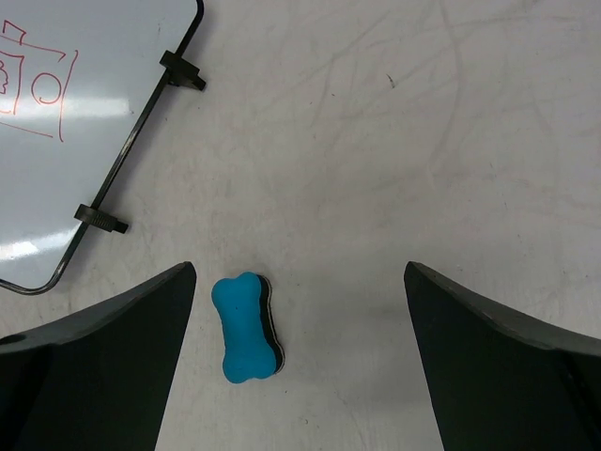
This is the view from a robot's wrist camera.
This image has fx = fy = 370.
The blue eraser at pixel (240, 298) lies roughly 118mm from the fingertips.
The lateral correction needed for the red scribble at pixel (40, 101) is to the left.
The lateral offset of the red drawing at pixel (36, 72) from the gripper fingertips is 215mm to the left.
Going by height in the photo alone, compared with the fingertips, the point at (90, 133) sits higher.
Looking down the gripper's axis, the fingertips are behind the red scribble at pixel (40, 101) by 189mm.
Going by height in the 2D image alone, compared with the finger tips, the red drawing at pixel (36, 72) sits higher.
